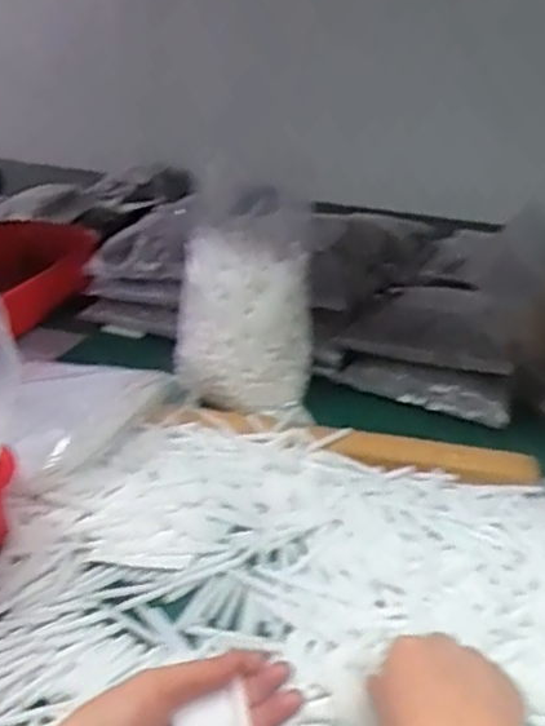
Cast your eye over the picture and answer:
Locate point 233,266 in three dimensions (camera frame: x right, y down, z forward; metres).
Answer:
(-0.037, -0.090, 0.696)

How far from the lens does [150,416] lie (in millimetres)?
723

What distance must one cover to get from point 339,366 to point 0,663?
17.58 inches

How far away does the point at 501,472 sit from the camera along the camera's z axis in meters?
0.643

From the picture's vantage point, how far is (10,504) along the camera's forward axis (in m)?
0.631

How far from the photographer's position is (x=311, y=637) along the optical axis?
0.503 meters

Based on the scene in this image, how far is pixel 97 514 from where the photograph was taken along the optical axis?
0.621 metres

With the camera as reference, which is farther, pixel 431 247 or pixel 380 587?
pixel 431 247

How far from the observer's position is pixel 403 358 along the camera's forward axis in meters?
0.771

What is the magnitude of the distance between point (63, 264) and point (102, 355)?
0.511ft

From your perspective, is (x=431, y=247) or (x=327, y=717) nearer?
(x=327, y=717)

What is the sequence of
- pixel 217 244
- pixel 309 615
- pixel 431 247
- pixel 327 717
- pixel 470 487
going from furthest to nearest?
pixel 431 247 → pixel 217 244 → pixel 470 487 → pixel 309 615 → pixel 327 717

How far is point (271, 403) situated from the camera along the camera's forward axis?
742 millimetres

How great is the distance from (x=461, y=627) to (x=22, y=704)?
29.6cm

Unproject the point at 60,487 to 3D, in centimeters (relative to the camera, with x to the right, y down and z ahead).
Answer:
(-18.6, 10.9, 64.0)

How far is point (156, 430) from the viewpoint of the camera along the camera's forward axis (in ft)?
2.297

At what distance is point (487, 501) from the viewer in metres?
0.610

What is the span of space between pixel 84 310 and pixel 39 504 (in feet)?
1.283

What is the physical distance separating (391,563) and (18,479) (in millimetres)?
322

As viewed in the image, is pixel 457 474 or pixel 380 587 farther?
pixel 457 474

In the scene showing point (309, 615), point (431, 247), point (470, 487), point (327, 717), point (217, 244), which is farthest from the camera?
point (431, 247)

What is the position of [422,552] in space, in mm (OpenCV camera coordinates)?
(116, 145, 562)

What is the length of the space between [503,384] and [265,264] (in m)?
0.264
